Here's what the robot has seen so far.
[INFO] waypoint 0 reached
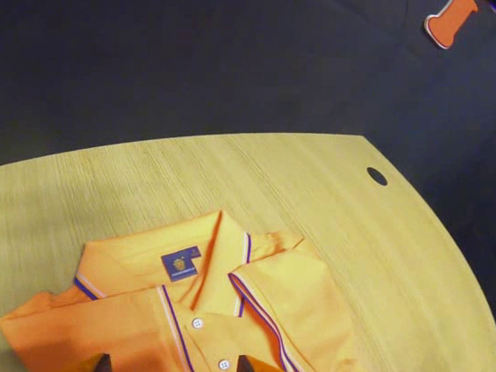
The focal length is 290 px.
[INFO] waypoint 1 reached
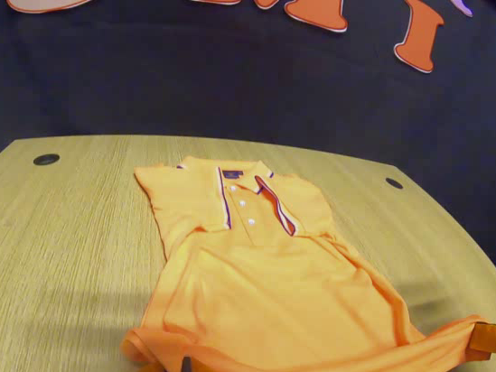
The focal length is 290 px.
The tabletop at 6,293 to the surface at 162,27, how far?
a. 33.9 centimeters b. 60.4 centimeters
b. 60.4 centimeters
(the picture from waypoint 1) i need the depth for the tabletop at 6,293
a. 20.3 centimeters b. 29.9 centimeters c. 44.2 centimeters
a. 20.3 centimeters
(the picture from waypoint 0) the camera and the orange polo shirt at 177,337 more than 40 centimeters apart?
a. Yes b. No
b. No
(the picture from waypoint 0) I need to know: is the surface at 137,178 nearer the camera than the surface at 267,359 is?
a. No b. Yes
a. No
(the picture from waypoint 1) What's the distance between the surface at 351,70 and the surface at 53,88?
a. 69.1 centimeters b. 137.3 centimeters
a. 69.1 centimeters
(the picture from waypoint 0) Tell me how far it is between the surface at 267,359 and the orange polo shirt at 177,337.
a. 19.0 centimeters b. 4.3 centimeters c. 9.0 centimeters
c. 9.0 centimeters
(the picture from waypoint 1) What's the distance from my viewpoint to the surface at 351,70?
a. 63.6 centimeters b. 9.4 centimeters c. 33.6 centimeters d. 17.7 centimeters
a. 63.6 centimeters
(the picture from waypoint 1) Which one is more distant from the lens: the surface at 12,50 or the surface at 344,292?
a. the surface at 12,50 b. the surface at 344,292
a. the surface at 12,50
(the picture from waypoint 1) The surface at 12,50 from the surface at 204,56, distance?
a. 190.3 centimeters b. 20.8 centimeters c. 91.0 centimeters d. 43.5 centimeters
d. 43.5 centimeters
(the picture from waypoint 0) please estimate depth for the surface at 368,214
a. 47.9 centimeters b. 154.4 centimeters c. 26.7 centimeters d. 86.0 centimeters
a. 47.9 centimeters
